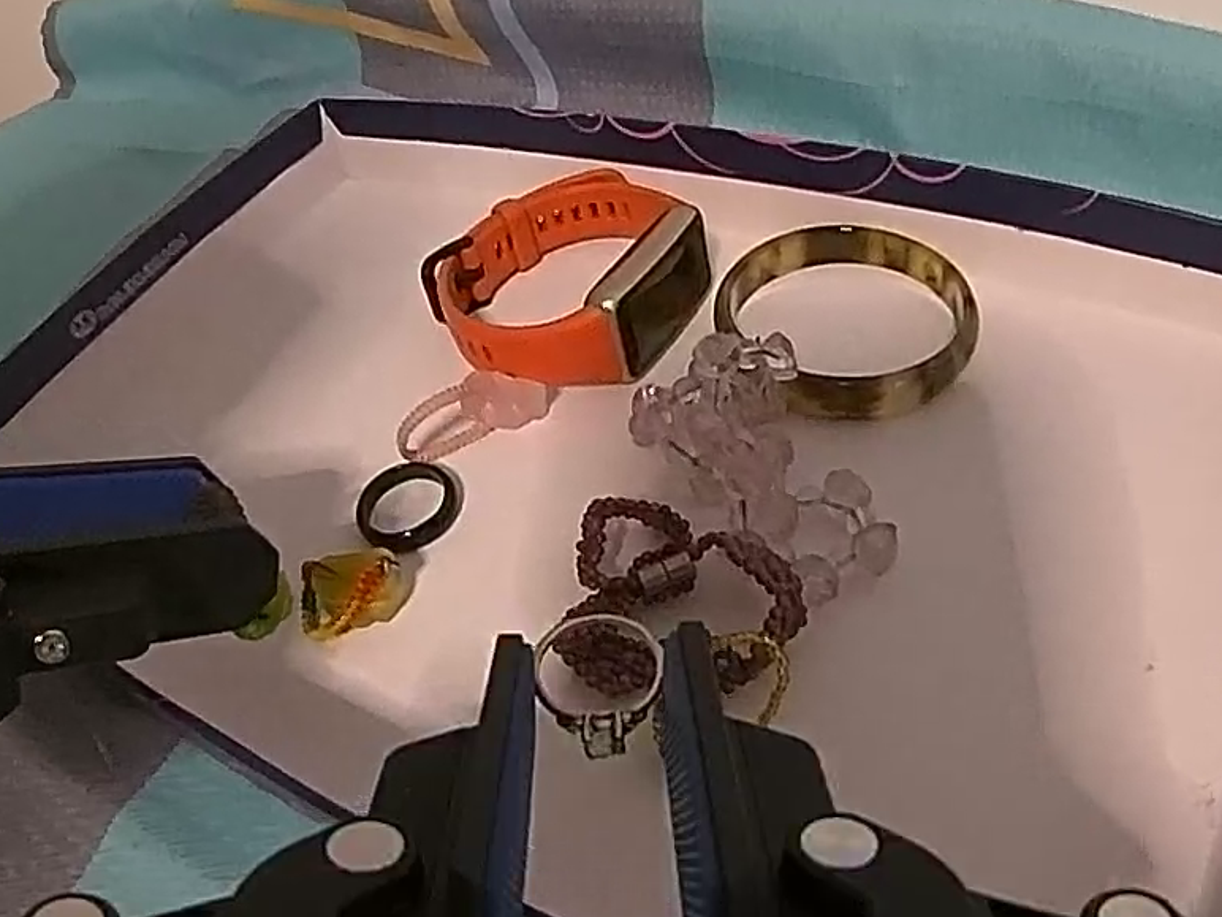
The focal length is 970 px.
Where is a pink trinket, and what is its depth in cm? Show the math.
Pixel: (477, 415)
Opposite edges: (397, 441), (532, 384)
Apparent size = sqrt((532 - 397)^2 + (441 - 384)^2) = 147 px
Physical size: about 3.5 cm
Depth = focal length * physical size / apparent size = 970 * 3.5 / 147 = 23.1 cm
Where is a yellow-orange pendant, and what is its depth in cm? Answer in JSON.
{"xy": [358, 597], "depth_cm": 18.2}
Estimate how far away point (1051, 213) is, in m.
0.21
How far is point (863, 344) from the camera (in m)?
0.22
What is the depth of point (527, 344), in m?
0.21
